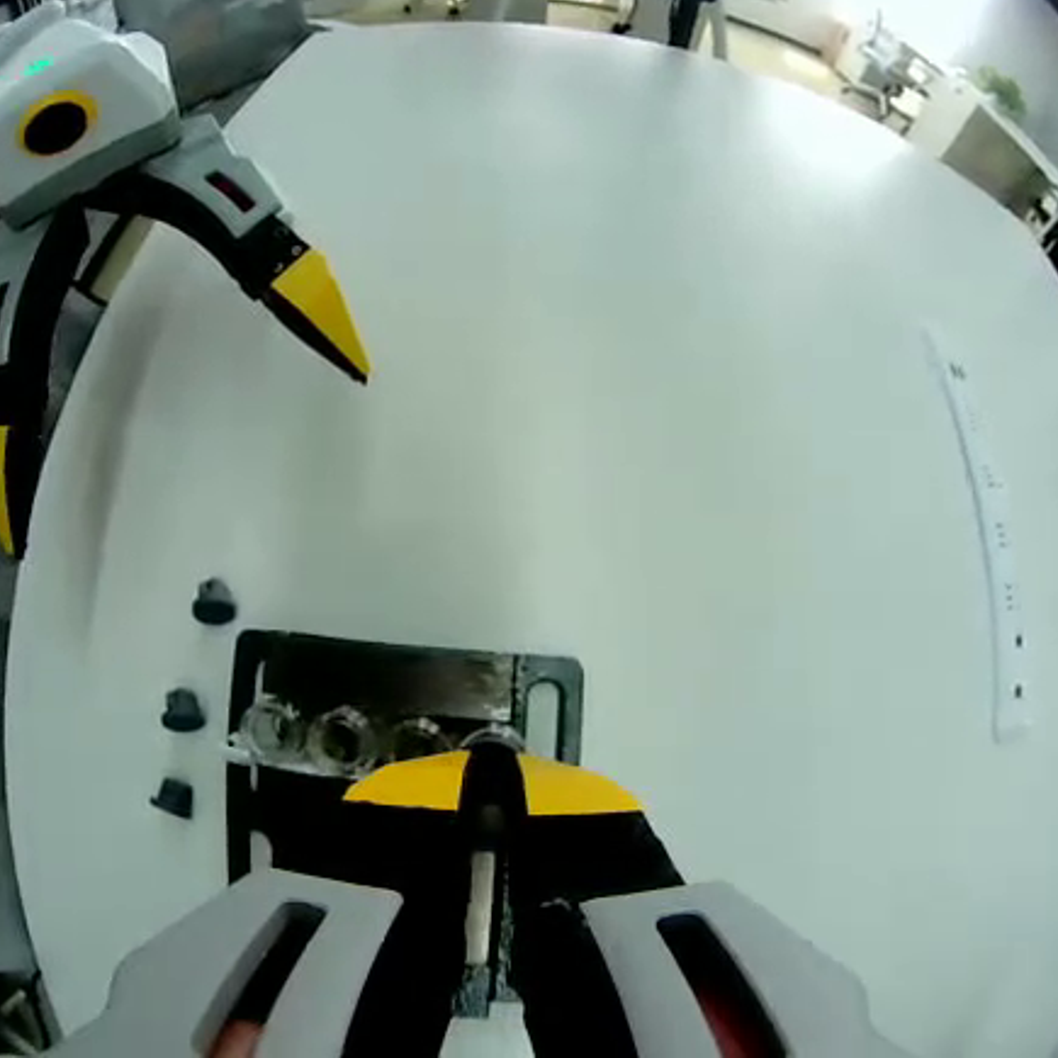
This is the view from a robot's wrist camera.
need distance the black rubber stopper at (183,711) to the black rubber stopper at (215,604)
It's about 4.7 cm.
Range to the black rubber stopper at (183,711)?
The depth is 17.1 cm.
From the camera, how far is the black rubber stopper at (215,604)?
Close to 18.6 cm.
